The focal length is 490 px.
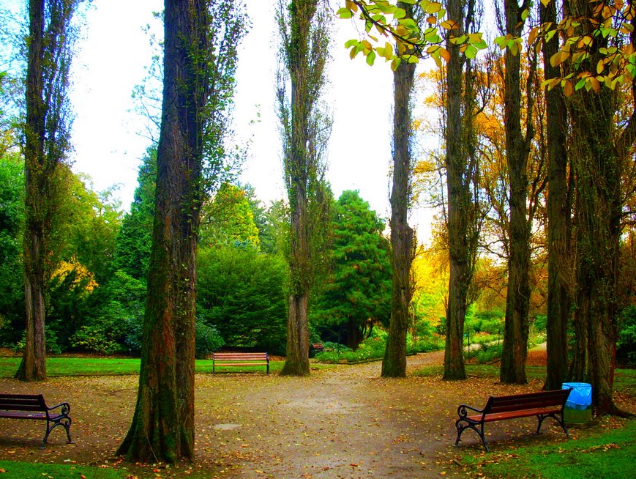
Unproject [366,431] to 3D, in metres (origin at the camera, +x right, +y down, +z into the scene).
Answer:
(0.88, 3.49, 8.88)

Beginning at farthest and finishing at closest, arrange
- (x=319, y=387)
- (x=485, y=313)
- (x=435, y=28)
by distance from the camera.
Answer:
(x=485, y=313) → (x=319, y=387) → (x=435, y=28)

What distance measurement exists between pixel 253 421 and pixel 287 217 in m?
9.62

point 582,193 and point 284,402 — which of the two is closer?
point 582,193

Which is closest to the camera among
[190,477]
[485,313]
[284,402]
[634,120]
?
[190,477]

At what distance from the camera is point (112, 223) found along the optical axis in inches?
1271

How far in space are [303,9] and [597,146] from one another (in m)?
11.8

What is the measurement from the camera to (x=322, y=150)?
18.1 metres

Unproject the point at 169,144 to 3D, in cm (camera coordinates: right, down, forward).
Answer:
(-215, -137, 717)

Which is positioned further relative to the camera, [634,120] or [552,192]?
[552,192]

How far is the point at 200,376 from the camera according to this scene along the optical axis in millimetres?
16405

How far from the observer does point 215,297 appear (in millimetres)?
25350

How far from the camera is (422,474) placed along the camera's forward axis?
20.7 feet

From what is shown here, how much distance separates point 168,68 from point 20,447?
237 inches

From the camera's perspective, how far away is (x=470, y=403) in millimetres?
11403

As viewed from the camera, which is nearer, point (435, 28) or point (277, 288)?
point (435, 28)

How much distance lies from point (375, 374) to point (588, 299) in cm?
946

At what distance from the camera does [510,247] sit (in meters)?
15.6

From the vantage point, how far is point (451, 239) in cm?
1610

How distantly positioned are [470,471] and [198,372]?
1276cm

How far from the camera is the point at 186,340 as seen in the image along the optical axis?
23.2 feet

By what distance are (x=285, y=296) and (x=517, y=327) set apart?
13055 mm

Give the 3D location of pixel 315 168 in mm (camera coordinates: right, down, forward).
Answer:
(-106, -2585, 17912)
